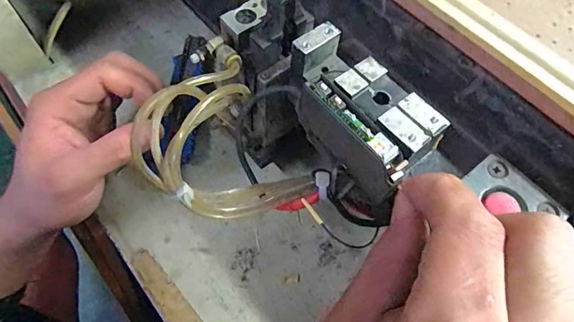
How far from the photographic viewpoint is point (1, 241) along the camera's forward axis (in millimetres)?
275

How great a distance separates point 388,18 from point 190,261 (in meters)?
0.219

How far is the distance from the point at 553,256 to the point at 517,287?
0.014 meters

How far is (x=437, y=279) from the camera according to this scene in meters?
0.124

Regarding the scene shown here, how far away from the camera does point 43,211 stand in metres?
0.253

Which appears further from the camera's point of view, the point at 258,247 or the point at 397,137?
the point at 258,247

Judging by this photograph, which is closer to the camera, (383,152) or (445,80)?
(383,152)

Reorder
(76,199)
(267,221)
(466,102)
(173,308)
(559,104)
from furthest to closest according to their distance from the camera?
(267,221), (173,308), (76,199), (466,102), (559,104)

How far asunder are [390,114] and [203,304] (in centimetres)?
19.9

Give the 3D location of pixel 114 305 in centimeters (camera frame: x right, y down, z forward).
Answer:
(-40.8, 34.2, 93.1)

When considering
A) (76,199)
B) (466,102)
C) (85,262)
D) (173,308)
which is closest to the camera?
(466,102)

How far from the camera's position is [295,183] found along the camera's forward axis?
0.211 m

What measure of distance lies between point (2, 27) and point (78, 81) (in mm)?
154

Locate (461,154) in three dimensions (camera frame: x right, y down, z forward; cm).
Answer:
(8.7, -0.3, 20.4)

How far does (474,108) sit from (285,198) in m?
0.102

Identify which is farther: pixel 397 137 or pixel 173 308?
pixel 173 308

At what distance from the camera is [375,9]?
0.213m

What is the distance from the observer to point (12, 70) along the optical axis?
36.8cm

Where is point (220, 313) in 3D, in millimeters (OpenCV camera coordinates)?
(-48, 111, 288)

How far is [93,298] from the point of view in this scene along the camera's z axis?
0.915 metres

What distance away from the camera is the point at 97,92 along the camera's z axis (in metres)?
0.261

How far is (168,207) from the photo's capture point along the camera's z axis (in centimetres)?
32.4
